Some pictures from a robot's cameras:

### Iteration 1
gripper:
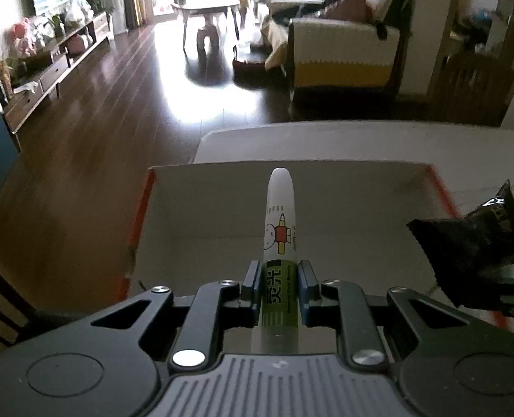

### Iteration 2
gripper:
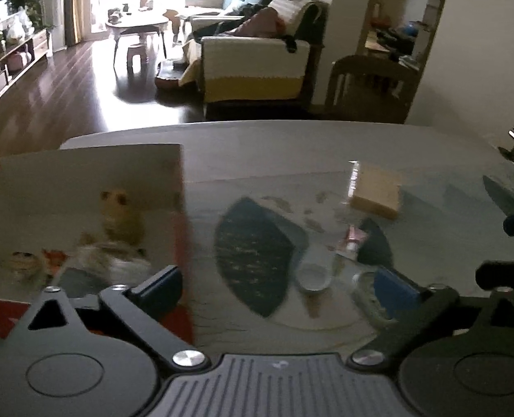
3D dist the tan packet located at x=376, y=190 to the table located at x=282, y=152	18.4 centimeters.
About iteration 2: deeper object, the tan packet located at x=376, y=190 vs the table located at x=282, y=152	The table.
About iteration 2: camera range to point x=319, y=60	196.0 centimeters.
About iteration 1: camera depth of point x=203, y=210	31.9 centimeters.
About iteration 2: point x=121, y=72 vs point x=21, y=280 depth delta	241.7 centimeters.
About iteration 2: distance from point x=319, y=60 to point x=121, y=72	200.1 centimeters.
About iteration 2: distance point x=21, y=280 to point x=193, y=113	206.7 centimeters.
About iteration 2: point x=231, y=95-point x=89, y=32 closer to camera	Point x=231, y=95.
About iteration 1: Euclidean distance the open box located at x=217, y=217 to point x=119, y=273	106.0 centimeters.
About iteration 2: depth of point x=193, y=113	218.0 centimeters.
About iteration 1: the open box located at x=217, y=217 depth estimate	32.7 centimeters.
